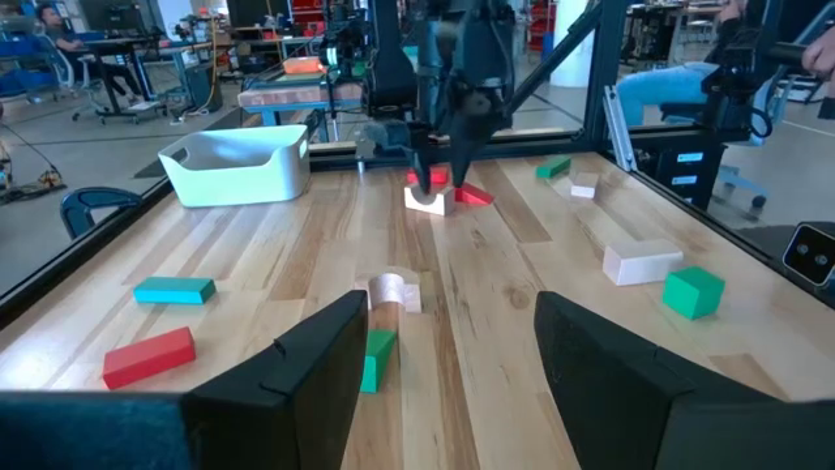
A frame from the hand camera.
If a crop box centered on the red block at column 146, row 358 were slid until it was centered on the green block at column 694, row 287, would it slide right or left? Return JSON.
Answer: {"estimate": "right"}
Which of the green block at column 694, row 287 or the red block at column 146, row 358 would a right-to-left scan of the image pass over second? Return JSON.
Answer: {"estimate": "the red block"}
